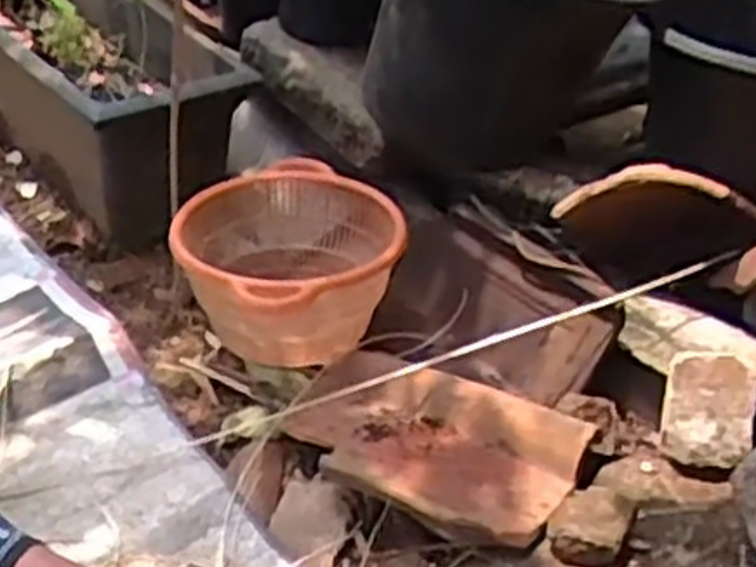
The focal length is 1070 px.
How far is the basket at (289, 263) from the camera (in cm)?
121.6
